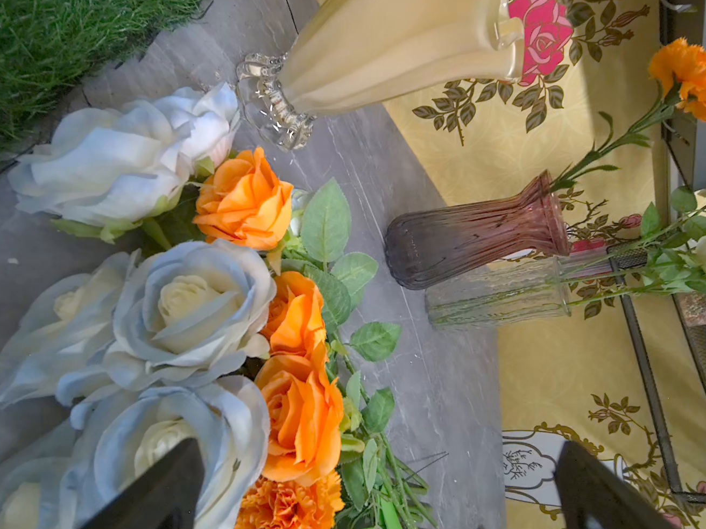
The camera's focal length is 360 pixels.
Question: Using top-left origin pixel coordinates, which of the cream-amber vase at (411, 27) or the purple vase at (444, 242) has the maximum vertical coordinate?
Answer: The purple vase

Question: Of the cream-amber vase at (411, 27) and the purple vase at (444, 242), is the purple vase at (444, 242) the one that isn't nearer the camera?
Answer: Yes

